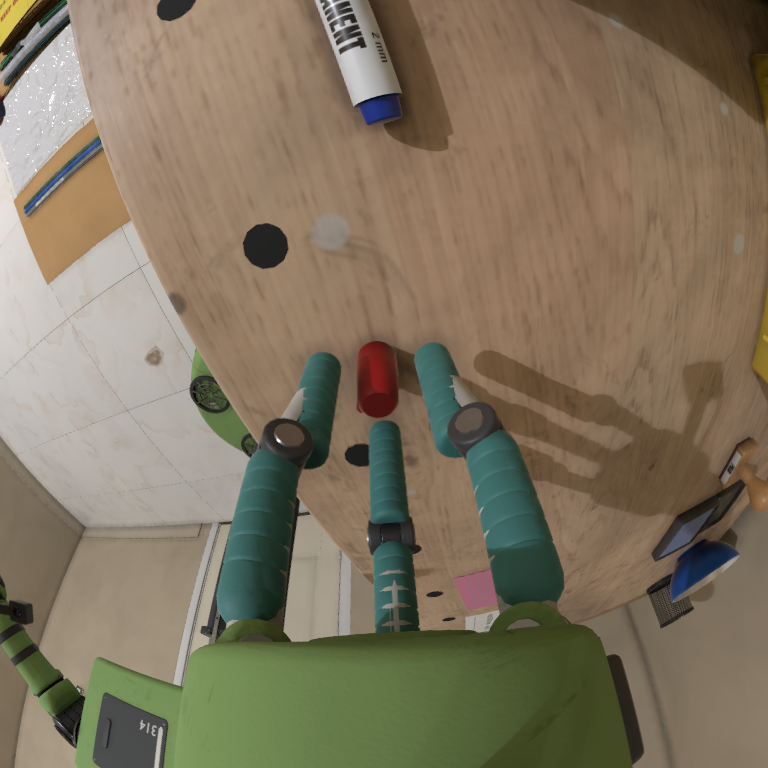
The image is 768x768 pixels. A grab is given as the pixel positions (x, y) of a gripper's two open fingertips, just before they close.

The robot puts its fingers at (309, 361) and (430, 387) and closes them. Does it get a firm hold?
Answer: Yes

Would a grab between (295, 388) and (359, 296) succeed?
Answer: No

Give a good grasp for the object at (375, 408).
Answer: [[330, 367], [419, 365]]

